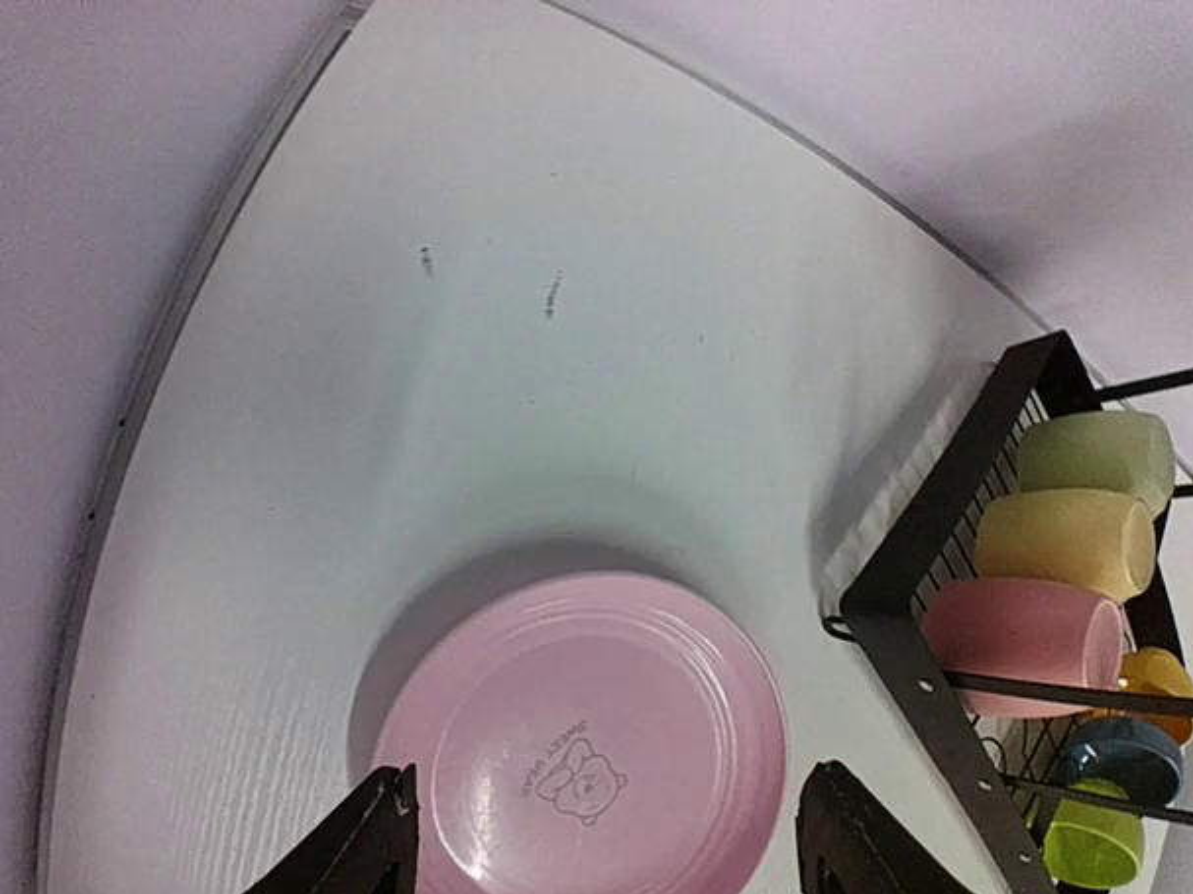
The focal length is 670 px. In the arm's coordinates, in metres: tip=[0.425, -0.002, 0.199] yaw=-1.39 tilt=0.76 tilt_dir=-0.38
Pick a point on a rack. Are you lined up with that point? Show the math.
Rack: pixel (918, 568)
Spot straight below the gripper: (403, 664)
Offset right in the picture ~ 0.233 m
Offset up in the picture ~ 0.039 m
Picture right, in the arm's axes = (cos(yaw), sin(yaw)) = (cos(-1.39), sin(-1.39)) = (0.180, -0.984)
Picture up, in the arm's axes = (-sin(yaw), cos(yaw)) = (0.984, 0.180)
Move = offset right * picture right + offset up * picture up = 0.233 * (0.180, -0.984) + 0.039 * (0.984, 0.180) = (0.080, -0.222) m
Target = tip + move = (0.425, -0.002) + (0.080, -0.222) = (0.505, -0.224) m
Distance to move = sqrt(0.080**2 + (-0.222)**2) = 0.236 m
Lined up (within 0.02 m)? 0.236 >= 0.02, so no
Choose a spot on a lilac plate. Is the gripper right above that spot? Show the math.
Lilac plate: pixel (592, 731)
Spot straight below the gripper: (403, 664)
Offset right in the picture ~ 0.085 m
Offset up in the picture ~ -0.034 m
Picture right, in the arm's axes = (cos(yaw), sin(yaw)) = (cos(-1.39), sin(-1.39)) = (0.180, -0.984)
Picture up, in the arm's axes = (-sin(yaw), cos(yaw)) = (0.984, 0.180)
Move = offset right * picture right + offset up * picture up = 0.085 * (0.180, -0.984) + (-0.034) * (0.984, 0.180) = (-0.018, -0.090) m
Target = tip + move = (0.425, -0.002) + (-0.018, -0.090) = (0.407, -0.092) m
Distance to move = sqrt((-0.018)**2 + (-0.090)**2) = 0.092 m
Lined up (within 0.02 m)? 0.092 >= 0.02, so no
